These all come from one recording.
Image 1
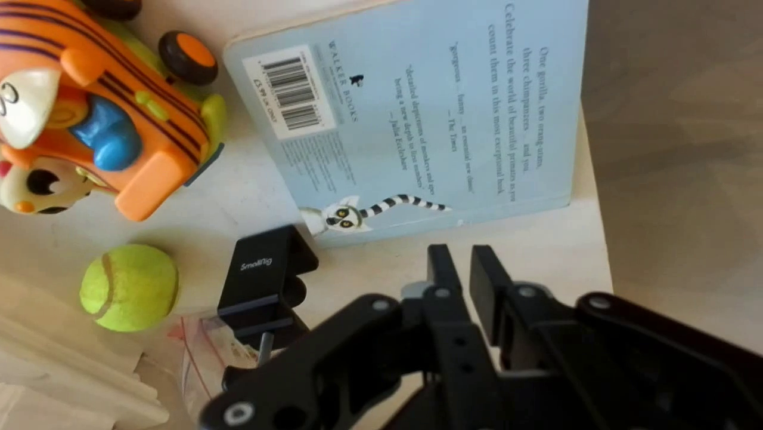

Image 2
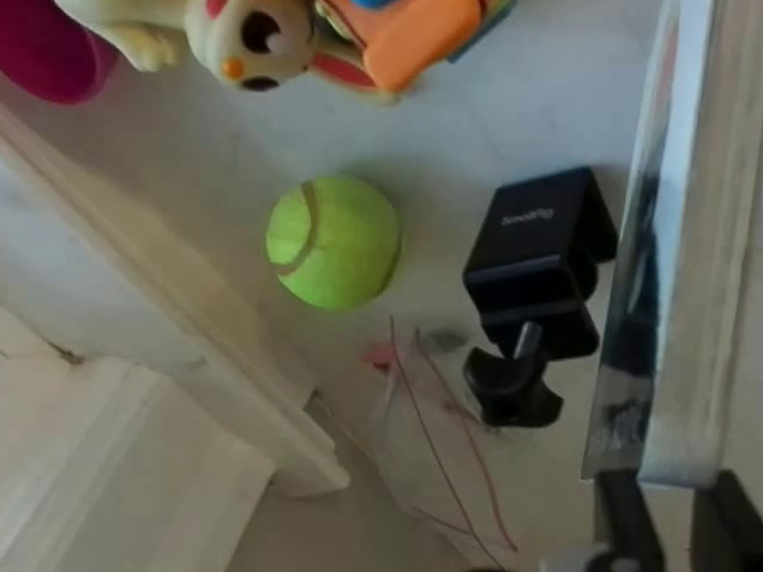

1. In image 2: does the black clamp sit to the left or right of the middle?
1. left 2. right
2
